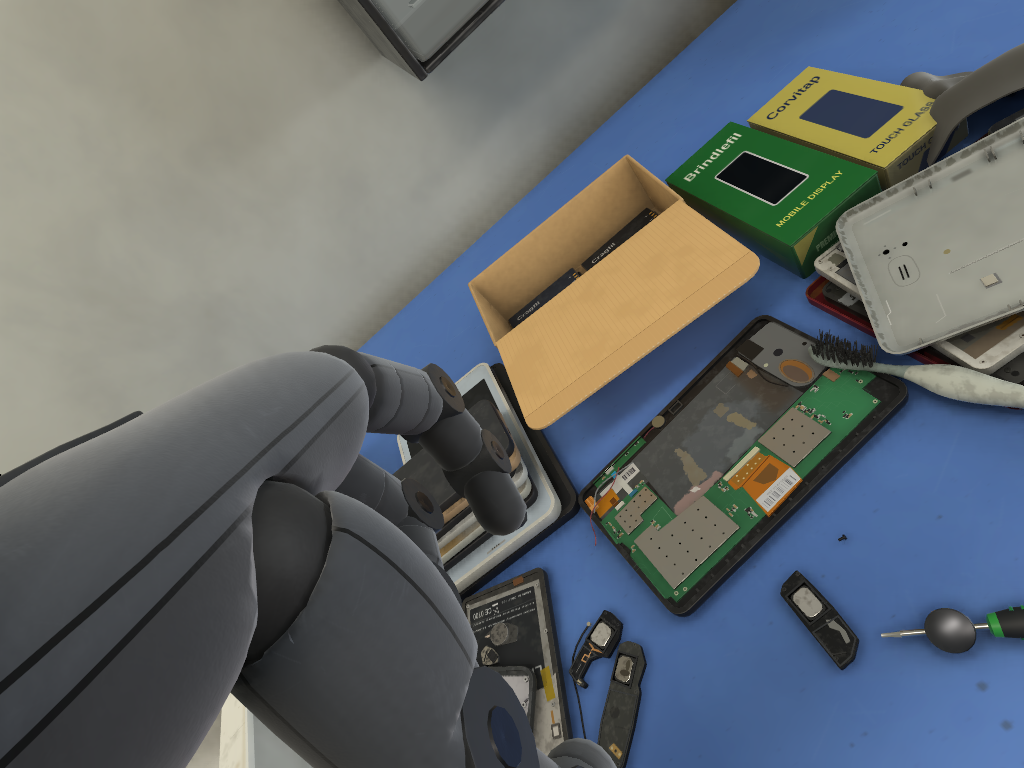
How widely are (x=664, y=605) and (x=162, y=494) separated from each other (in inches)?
12.74

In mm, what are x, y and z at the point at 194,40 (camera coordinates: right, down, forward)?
(-281, -304, 551)

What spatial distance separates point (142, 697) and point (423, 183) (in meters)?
0.685

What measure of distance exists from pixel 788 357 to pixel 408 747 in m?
0.362

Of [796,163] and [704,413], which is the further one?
[796,163]

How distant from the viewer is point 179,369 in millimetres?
706

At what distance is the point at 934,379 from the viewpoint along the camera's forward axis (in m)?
0.321

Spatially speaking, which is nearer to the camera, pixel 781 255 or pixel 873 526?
pixel 873 526

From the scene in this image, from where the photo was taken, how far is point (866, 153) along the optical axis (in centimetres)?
41.4

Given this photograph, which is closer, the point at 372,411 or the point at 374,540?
the point at 374,540

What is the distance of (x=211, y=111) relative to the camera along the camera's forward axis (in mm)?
584

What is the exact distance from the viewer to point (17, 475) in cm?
7.4

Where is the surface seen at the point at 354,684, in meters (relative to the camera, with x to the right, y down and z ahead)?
(-0.020, 0.039, 0.080)

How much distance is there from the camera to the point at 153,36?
0.539 meters

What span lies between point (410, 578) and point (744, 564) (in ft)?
0.982

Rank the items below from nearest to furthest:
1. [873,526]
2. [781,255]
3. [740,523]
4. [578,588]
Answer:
[873,526]
[740,523]
[578,588]
[781,255]

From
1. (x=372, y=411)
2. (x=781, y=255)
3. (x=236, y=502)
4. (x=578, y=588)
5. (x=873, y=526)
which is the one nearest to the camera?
(x=236, y=502)

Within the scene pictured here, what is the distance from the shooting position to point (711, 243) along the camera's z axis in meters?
0.390

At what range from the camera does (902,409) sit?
13.31 inches

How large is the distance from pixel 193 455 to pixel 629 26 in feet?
2.431

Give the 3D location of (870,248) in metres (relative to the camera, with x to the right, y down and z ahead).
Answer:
(0.218, -0.083, 0.379)

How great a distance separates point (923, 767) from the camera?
10.05 inches

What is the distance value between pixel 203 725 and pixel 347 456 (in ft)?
0.170
